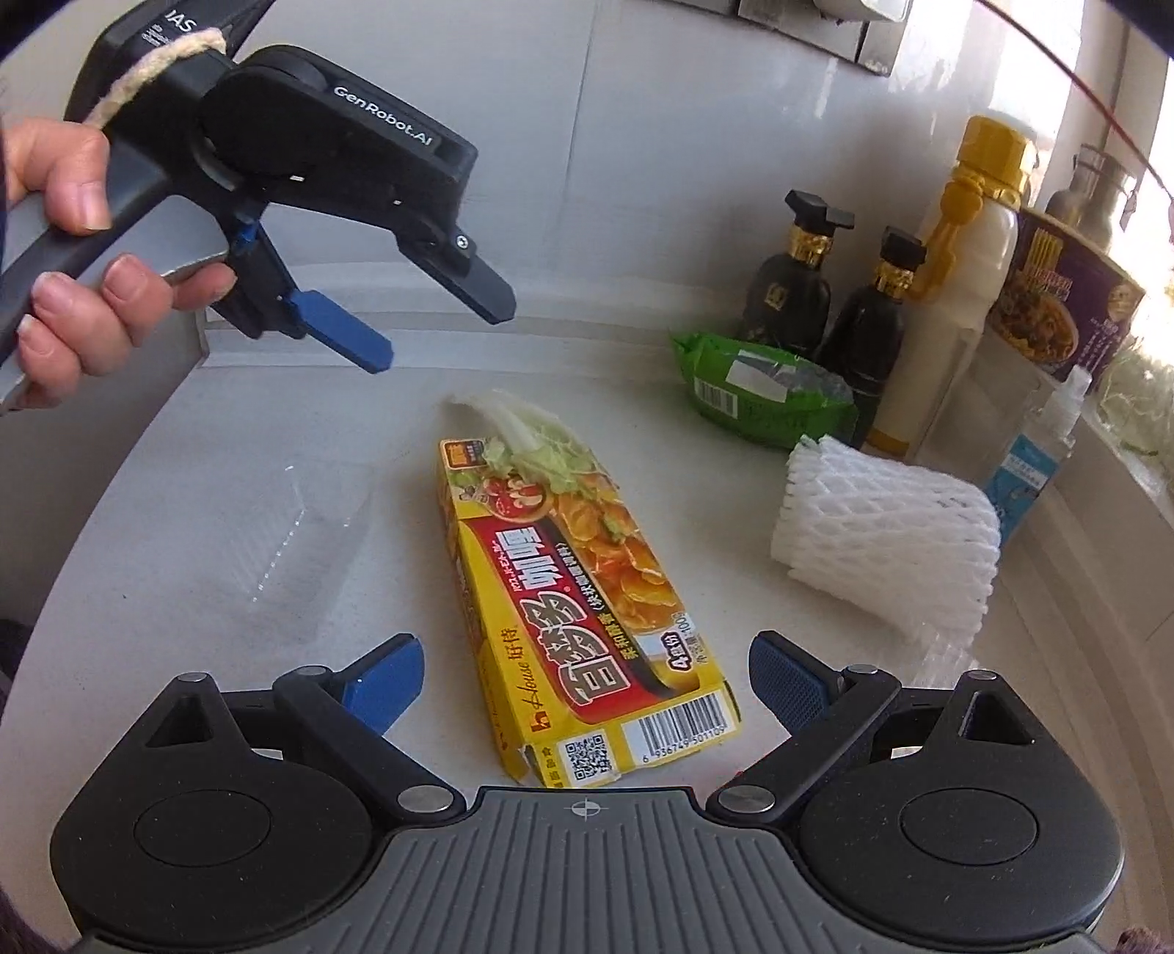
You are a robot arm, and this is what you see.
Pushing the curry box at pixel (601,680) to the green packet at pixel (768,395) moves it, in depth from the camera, farther
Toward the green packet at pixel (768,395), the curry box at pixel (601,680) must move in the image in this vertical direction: up.
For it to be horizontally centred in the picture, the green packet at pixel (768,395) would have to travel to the left.
